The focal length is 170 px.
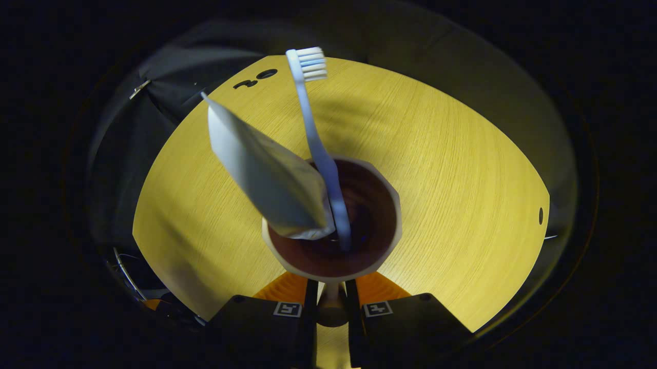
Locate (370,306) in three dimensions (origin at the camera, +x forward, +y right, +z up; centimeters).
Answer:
(6.1, 2.1, -6.7)

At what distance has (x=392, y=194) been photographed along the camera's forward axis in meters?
0.09

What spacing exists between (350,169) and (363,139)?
12.7 centimetres

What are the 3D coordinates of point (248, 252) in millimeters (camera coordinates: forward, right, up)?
(176, -102, -91)

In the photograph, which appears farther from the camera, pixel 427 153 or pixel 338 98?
pixel 338 98

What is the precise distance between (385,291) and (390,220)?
0.05m

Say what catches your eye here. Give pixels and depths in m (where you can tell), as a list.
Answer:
- white-bristled plastic toothbrush (317,143): 0.089 m
- white toothpaste tube (267,179)

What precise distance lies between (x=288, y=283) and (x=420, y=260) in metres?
0.16

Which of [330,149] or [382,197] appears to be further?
[330,149]

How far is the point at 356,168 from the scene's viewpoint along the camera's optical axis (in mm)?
99

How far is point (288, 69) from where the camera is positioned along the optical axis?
27.5 cm

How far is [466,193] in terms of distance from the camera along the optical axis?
0.18 meters

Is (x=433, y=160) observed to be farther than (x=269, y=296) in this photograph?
Yes

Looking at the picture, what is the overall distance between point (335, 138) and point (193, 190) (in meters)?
0.25

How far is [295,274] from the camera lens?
4.19 inches

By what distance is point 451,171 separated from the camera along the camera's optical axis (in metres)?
0.19

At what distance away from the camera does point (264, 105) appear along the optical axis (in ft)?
0.79

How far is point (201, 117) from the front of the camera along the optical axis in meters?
0.26
